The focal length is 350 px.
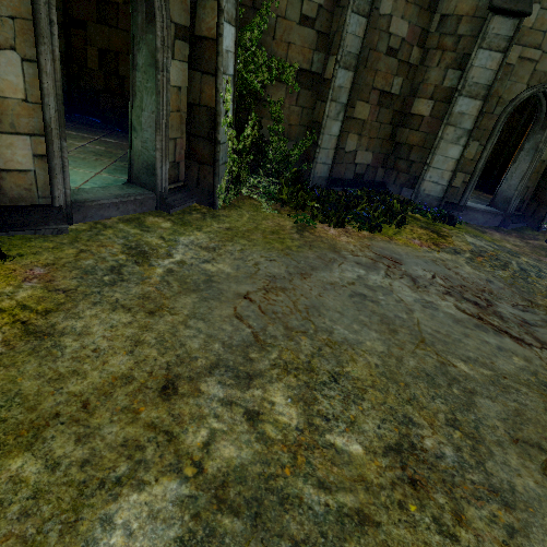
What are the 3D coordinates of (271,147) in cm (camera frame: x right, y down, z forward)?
(-8, -319, 887)

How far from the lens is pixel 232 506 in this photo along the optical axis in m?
2.24

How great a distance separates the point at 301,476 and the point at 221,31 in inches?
258

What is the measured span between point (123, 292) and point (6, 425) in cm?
188

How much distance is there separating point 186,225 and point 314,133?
509 cm

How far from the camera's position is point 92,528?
1981 mm

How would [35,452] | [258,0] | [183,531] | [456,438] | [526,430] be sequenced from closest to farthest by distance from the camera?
1. [183,531]
2. [35,452]
3. [456,438]
4. [526,430]
5. [258,0]

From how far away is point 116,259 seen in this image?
477 centimetres

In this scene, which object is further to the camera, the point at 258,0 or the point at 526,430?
the point at 258,0

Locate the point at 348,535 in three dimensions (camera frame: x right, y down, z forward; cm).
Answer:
(46, 164, 221)

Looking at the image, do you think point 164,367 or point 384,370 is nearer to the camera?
point 164,367

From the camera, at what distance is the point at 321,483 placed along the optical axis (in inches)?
98.9

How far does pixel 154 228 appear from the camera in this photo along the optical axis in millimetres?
5912

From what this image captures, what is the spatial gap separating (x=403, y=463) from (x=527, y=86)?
12009 millimetres

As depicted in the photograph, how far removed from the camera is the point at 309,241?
6558 mm

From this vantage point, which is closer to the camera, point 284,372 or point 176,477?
point 176,477

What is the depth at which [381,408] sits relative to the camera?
10.9 ft

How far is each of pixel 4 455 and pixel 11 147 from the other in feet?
13.2

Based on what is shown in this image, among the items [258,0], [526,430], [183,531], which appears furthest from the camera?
[258,0]

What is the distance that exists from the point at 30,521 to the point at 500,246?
1064 cm

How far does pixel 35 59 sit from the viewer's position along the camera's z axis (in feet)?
13.9

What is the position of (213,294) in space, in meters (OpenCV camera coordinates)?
(-0.77, 0.26, 4.42)

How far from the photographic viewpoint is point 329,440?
2.89 meters
